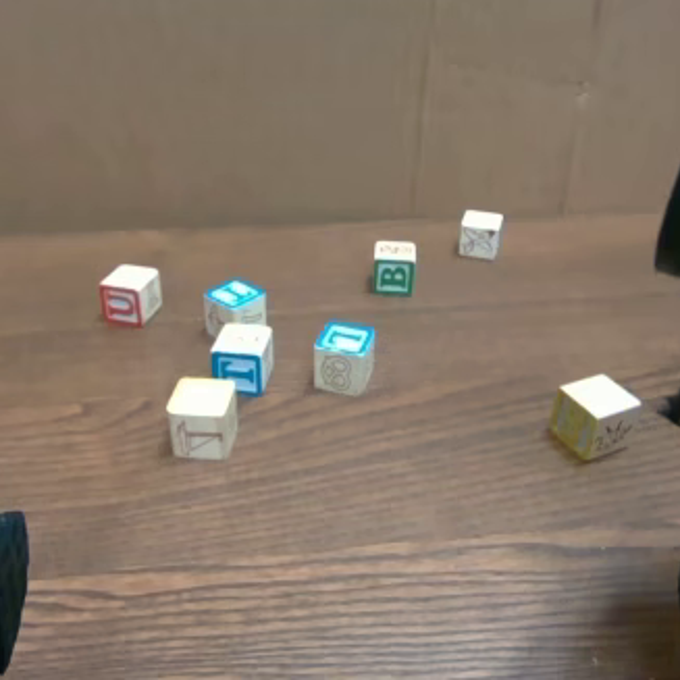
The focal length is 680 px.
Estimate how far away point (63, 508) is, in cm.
32.1
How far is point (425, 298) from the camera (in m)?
0.51
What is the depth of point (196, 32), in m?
0.56
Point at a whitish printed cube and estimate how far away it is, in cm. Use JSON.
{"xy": [595, 412], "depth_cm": 34.1}
